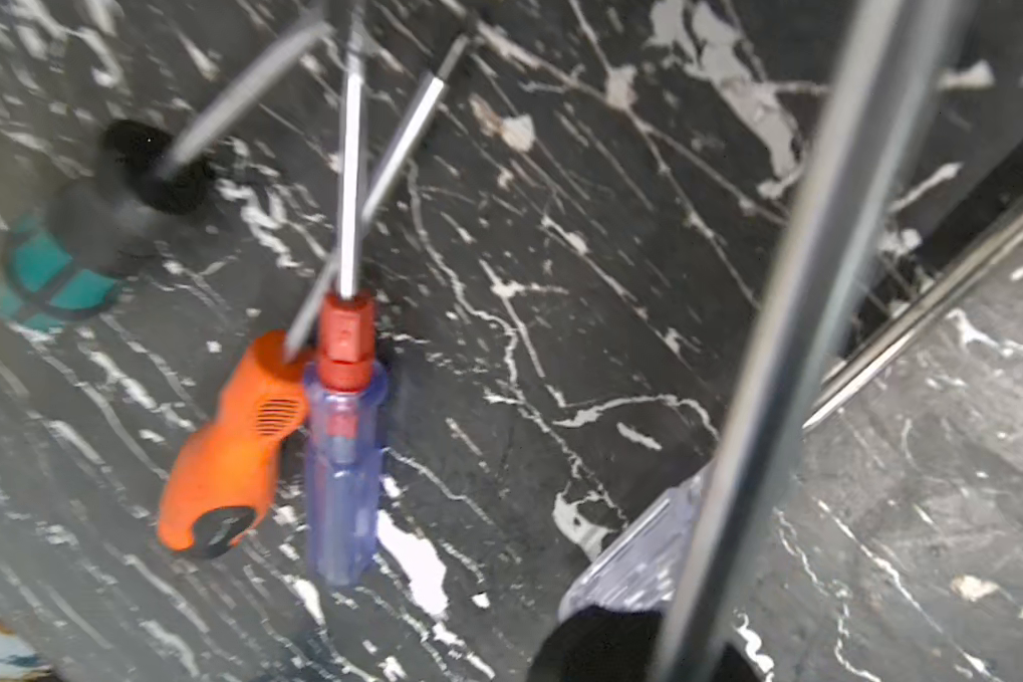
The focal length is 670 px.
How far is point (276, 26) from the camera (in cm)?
14.8
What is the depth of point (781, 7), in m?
0.105
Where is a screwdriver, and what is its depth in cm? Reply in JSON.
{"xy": [349, 381], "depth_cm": 16.7}
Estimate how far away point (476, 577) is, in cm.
21.5
